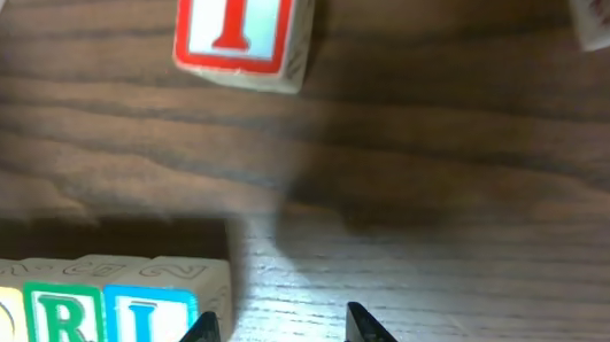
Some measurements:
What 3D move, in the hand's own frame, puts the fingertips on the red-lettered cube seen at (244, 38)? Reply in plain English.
The move is 0.007 m left, 0.070 m up and 0.028 m forward.

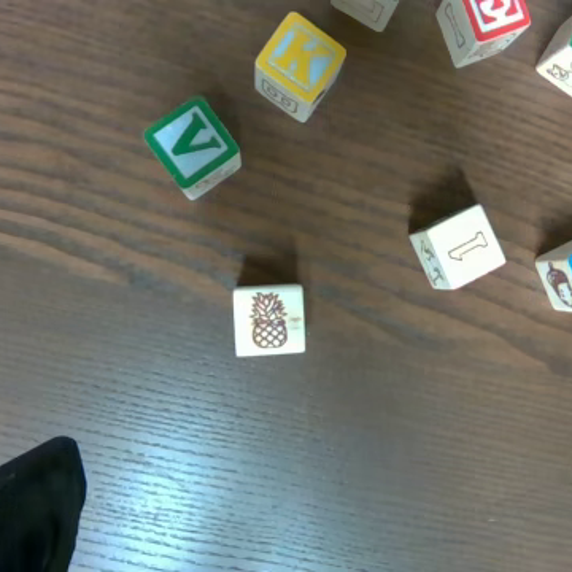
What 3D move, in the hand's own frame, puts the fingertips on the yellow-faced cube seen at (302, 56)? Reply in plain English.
The move is 0.009 m left, 0.064 m up and 0.174 m forward.

